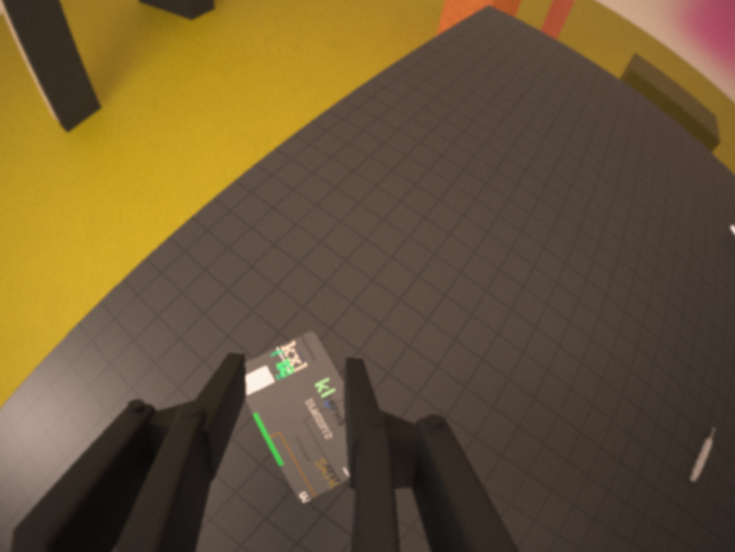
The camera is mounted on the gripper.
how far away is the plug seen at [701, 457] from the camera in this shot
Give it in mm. The camera is 220 millimeters from the plug seen at [701, 457].
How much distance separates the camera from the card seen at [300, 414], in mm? Around 213 millimeters.
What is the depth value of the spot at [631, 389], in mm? Its depth is about 246 millimeters.
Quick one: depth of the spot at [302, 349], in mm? Approximately 230 millimeters.
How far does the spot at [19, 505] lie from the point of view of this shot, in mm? That's 152 millimeters.
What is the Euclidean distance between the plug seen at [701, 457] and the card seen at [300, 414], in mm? Around 311 millimeters, point to point.
